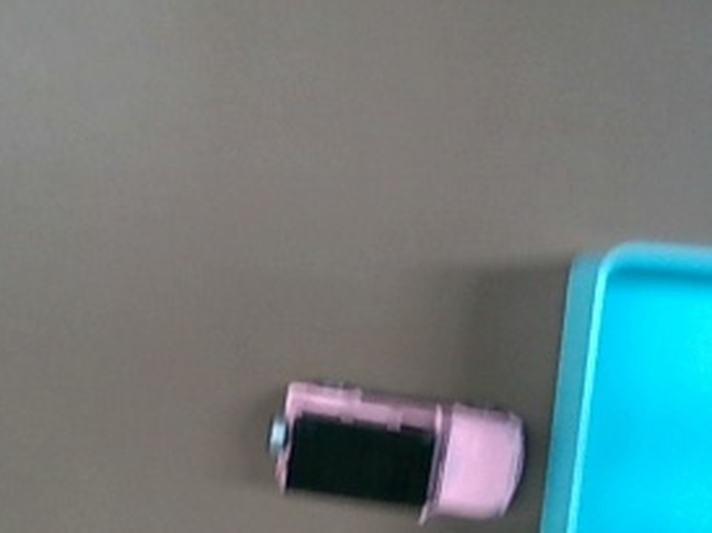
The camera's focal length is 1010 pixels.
### Give the depth of the spot at (546, 531) relative to the camera. Use inches. Format: JSON
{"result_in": 19.1}

### Find the depth of the spot at (679, 448). Use inches. Format: JSON
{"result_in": 19.9}

### How far is the spot at (307, 170) located from the spot at (144, 315) (inches)? Format: JSON
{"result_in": 4.2}

### Is the camera more than 10 in away from the spot at (211, 3)? Format: JSON
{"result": true}

### How much distance lies between the spot at (146, 89) and the spot at (35, 222), point to point (inches)? Format: JSON
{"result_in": 3.3}

### the depth at the spot at (146, 89) (inches)? Format: JSON
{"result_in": 18.4}

### How far away does the spot at (307, 170) sit from the point where this was shot (inches)? Format: JSON
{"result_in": 18.7}

